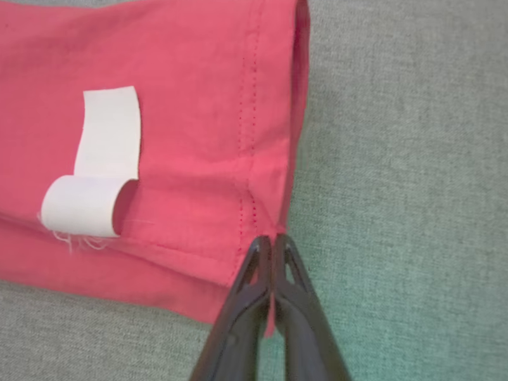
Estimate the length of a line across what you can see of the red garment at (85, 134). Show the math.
Actual size: about 12.6 cm
Edge pixels: (85, 9), (85, 295)
Size in the image = 295 - 9 = 286 px
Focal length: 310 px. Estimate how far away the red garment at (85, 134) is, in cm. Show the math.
Distance from the camera = focal length * actual size / size in the image = 310 * 12.6 / 286 = 13.7 cm
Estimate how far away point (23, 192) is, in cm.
12.5
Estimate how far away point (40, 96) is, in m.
0.14
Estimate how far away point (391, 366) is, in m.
0.12
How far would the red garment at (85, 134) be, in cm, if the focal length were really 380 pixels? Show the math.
Distance from the camera = focal length * actual size / size in the image = 380 * 12.6 / 286 = 16.7 cm
